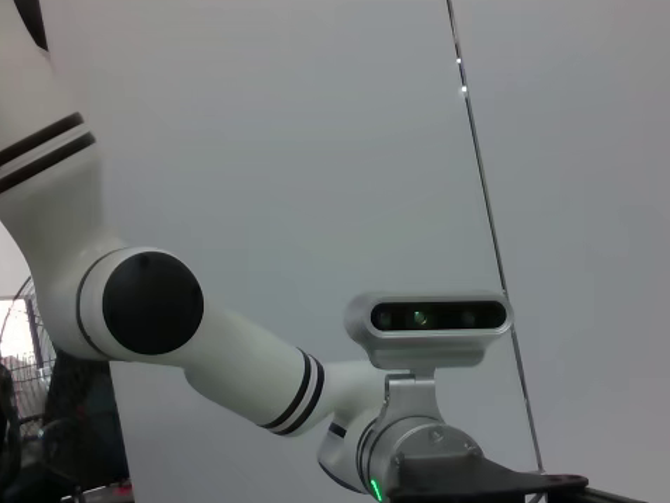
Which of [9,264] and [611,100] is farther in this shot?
[9,264]

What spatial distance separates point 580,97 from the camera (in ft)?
2.634

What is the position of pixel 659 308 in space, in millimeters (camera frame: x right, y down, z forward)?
(307, 54, 797)

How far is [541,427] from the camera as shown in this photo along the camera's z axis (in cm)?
81.1

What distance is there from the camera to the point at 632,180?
31.42 inches

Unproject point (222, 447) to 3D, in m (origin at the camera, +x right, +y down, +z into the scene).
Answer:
(-0.108, 0.190, 0.830)

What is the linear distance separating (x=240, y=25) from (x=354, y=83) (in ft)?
0.409

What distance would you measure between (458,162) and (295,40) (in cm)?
19.8

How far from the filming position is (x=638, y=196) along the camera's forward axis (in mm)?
798

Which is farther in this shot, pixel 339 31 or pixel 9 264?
pixel 9 264

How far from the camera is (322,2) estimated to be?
2.715 feet

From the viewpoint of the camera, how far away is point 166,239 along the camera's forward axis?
33.03 inches

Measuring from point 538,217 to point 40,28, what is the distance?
20.52 inches

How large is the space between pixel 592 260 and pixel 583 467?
0.648 feet

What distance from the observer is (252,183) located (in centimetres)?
83.2

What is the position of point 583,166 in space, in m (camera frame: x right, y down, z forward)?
(0.237, -0.081, 0.803)

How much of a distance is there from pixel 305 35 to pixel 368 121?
4.08 inches

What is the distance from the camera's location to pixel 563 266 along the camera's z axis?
0.806m

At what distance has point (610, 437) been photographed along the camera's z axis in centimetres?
80.4

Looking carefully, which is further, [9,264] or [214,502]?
[9,264]

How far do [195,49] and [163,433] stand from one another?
375 millimetres
